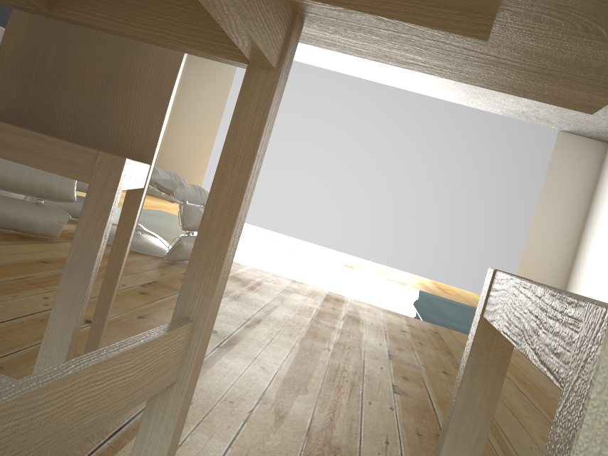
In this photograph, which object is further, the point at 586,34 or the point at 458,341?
the point at 458,341

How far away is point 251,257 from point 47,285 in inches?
104

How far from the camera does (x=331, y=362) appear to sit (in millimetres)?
2028

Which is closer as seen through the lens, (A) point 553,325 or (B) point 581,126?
(A) point 553,325

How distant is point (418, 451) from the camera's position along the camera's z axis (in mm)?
1430

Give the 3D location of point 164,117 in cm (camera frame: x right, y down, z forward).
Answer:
(-28, -22, 127)

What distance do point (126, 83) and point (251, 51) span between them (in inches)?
19.4

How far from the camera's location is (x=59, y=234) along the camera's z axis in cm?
271

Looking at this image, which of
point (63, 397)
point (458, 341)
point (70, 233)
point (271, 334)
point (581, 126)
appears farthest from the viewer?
point (581, 126)

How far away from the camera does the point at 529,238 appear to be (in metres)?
8.68

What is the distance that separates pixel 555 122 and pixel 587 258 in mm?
1784

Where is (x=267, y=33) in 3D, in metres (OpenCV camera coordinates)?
(-0.05, -0.26, 0.83)

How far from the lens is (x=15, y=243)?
238 cm

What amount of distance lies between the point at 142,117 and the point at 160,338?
1.97 ft

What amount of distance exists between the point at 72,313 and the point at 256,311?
64.3 inches

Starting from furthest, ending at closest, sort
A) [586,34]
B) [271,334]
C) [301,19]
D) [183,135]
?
1. [183,135]
2. [271,334]
3. [301,19]
4. [586,34]

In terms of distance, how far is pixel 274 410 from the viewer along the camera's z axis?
1405mm

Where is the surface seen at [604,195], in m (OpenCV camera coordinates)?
(3.83, -0.42, 8.18)

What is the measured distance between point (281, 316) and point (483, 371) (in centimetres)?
193

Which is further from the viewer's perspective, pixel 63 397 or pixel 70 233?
pixel 70 233

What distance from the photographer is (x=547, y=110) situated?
25.5ft

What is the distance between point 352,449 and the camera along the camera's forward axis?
131 centimetres

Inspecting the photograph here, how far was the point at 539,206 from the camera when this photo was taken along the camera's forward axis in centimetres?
866
